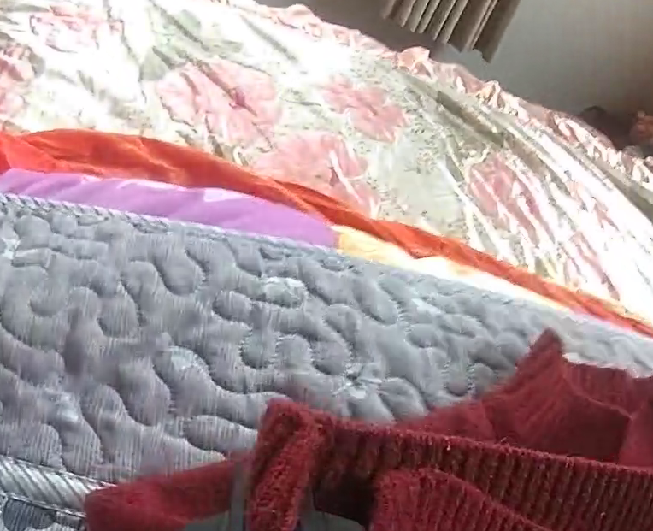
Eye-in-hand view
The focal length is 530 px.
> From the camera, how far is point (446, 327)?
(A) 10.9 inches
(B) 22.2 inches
A
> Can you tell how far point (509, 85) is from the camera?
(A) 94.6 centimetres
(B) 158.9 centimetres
B
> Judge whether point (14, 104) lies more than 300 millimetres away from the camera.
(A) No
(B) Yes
B
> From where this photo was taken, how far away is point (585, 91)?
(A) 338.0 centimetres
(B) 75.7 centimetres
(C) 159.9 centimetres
C
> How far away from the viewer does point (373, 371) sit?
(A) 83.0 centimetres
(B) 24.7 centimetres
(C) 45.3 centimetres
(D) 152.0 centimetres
B
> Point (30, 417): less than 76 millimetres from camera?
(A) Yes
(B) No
B
